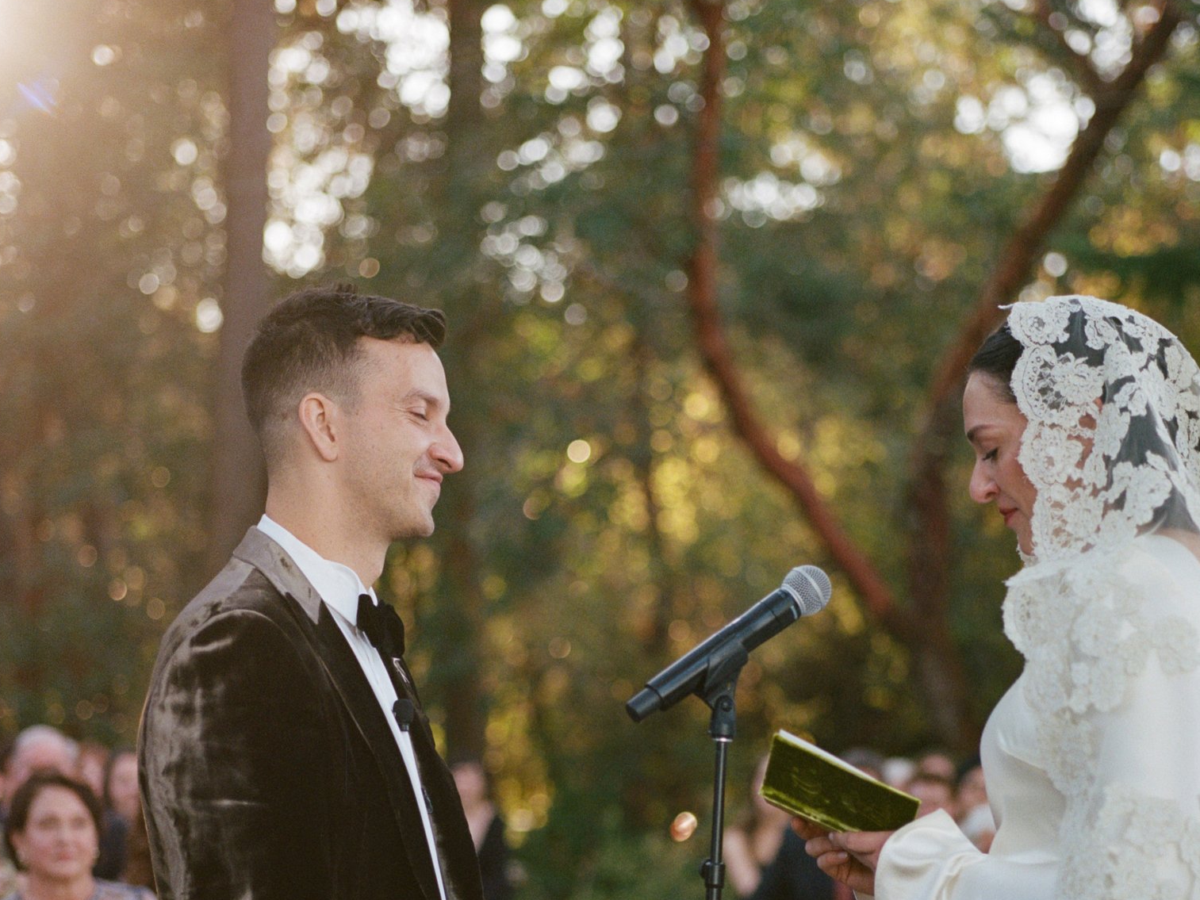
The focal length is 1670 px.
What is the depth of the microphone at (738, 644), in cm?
281.4
